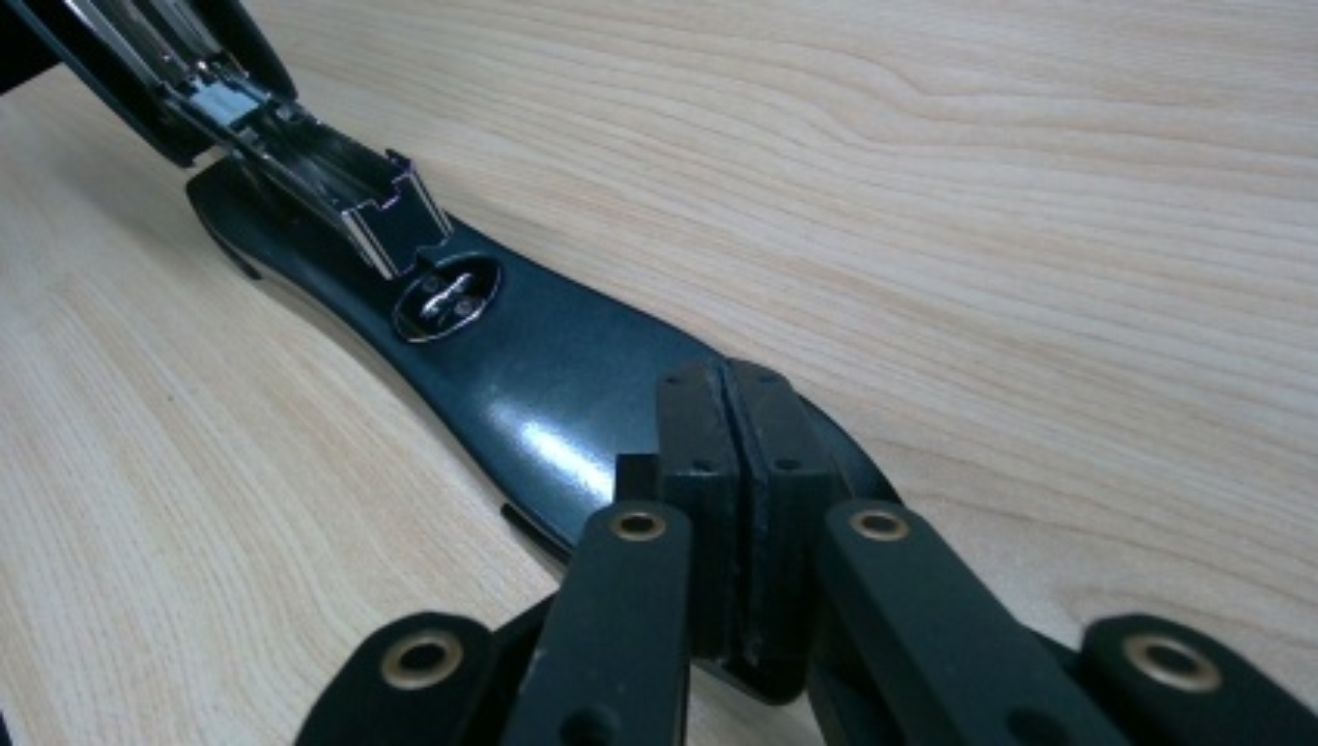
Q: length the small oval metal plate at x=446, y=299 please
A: around 2.7 cm
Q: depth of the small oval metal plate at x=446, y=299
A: around 15.3 cm
